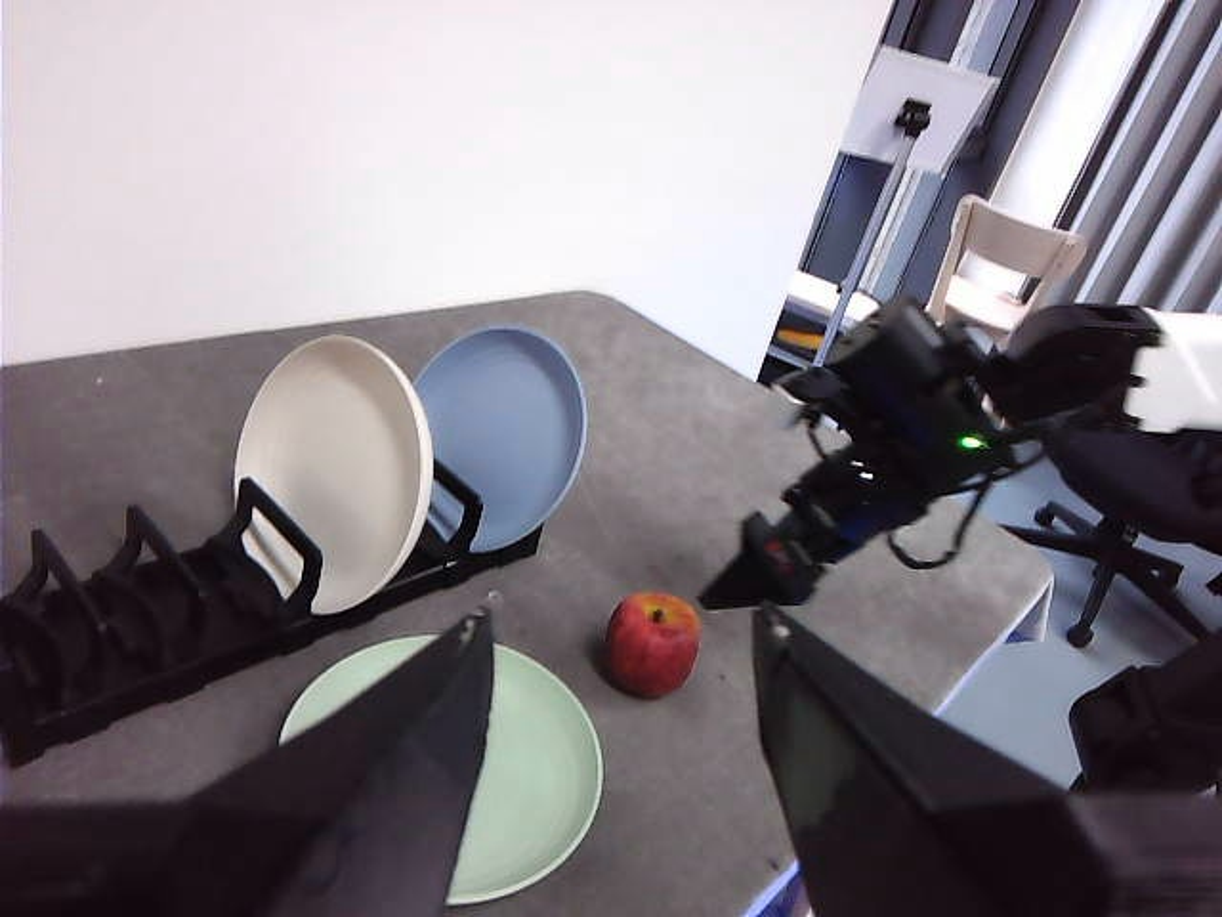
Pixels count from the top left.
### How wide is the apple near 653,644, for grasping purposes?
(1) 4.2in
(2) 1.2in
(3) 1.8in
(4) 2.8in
4

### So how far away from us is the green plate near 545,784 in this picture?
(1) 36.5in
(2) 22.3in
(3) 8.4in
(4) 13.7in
2

